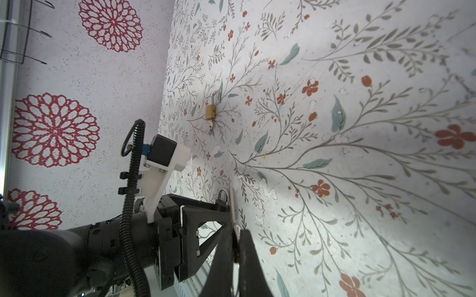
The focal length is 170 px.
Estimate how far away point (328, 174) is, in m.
0.15
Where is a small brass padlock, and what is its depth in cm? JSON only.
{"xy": [210, 109], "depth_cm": 31.0}
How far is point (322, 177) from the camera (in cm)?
15.8
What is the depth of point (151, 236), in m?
0.18
